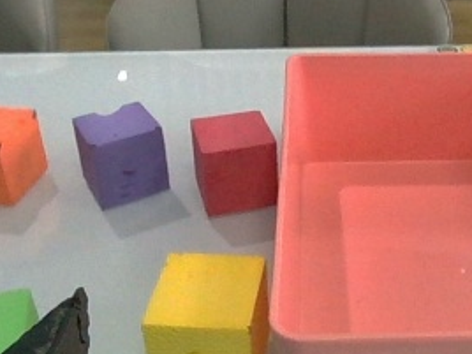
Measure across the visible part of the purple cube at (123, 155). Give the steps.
Real size: about 7.5 cm
Edges: (112, 113), (135, 200)
Size in pixels = sqrt((135 - 112)^2 + (200 - 113)^2) = 90 px
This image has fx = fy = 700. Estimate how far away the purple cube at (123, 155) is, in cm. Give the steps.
Distance = focal length * real size / size in pixels = 700 * 7.5 / 90 = 58.3 cm
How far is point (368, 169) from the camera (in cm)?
61.9
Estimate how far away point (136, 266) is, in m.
0.521
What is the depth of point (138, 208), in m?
0.583
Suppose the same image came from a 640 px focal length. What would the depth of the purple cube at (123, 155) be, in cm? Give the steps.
Distance = focal length * real size / size in pixels = 640 * 7.5 / 90 = 53.3 cm
